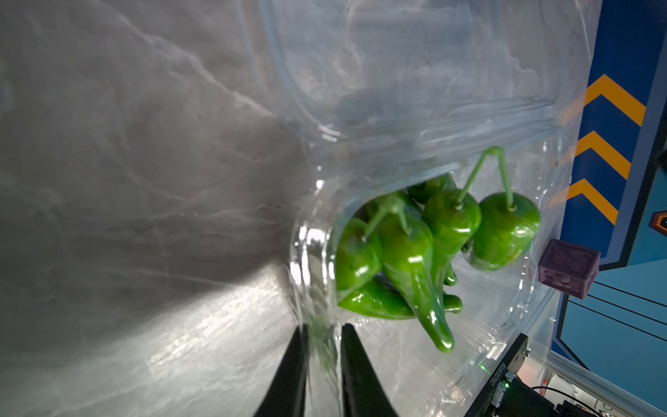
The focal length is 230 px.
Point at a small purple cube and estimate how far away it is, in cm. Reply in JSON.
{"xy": [568, 262], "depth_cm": 36.0}
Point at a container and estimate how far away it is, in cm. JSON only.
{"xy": [399, 86], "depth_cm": 13.4}
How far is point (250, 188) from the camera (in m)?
0.100
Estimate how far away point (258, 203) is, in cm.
10.4
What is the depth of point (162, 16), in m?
0.074
